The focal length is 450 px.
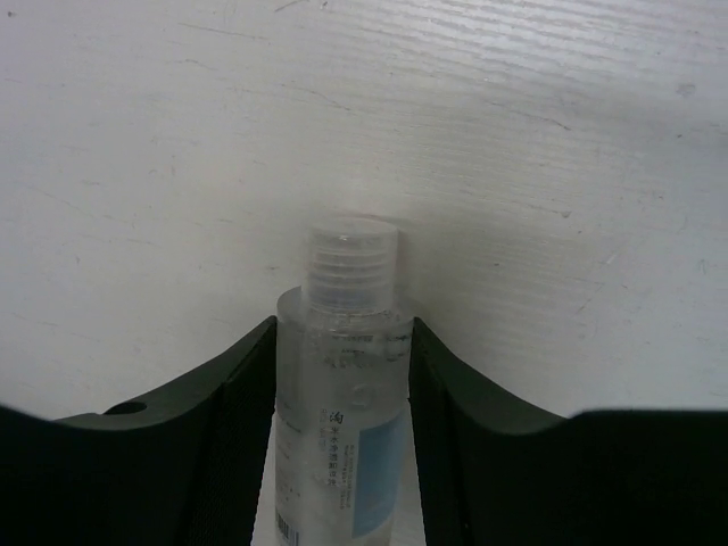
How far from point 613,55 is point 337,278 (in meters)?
0.097

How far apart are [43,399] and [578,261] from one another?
226 mm

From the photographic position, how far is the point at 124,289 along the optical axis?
0.565 ft

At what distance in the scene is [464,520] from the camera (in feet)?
0.228

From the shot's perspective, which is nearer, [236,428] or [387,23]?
[236,428]

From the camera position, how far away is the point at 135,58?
0.146 meters

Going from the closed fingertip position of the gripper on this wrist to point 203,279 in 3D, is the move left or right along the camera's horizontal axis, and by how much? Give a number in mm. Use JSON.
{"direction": "left", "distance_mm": 53}

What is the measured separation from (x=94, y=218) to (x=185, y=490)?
135 millimetres

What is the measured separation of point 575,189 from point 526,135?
2.1 centimetres

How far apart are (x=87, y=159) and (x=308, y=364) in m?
0.113

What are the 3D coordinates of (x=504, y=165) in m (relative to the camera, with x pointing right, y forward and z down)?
(0.042, 0.132, -0.034)

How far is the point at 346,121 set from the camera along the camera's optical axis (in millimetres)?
138

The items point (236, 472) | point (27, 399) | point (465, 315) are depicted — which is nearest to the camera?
point (236, 472)

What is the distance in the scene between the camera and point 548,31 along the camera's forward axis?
12.0 centimetres

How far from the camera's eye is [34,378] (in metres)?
0.195

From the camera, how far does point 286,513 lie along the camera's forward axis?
0.479 ft

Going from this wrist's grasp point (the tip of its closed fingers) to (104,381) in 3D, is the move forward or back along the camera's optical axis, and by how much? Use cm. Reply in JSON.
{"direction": "forward", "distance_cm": 3.8}

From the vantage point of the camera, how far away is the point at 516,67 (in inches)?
4.90

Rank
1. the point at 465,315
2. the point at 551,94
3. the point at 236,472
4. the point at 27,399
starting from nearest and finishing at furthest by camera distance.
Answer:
the point at 236,472
the point at 551,94
the point at 465,315
the point at 27,399

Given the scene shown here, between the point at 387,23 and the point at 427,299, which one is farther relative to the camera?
the point at 427,299

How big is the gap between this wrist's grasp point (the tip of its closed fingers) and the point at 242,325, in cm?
4.2

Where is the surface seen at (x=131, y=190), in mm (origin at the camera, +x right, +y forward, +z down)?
(-84, 160, -32)

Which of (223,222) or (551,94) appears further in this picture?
(223,222)

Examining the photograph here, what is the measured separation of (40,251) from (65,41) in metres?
0.079

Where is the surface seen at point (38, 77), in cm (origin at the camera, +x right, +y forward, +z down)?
(-11.5, 15.5, -7.1)

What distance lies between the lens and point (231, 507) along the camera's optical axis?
91 millimetres

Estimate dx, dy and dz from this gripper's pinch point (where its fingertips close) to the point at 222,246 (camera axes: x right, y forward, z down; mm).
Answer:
(-44, 9, -28)
